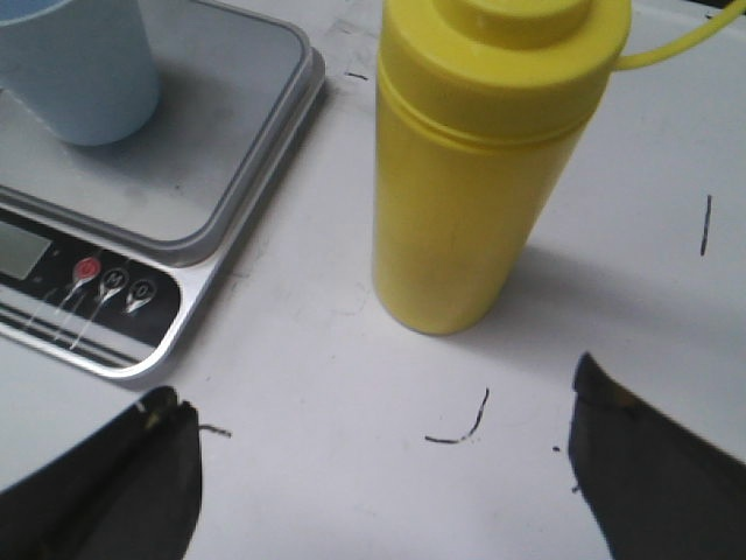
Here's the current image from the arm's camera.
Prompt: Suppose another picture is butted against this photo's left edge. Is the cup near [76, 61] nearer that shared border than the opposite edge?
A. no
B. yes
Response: B

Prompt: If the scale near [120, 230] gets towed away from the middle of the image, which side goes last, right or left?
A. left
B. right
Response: B

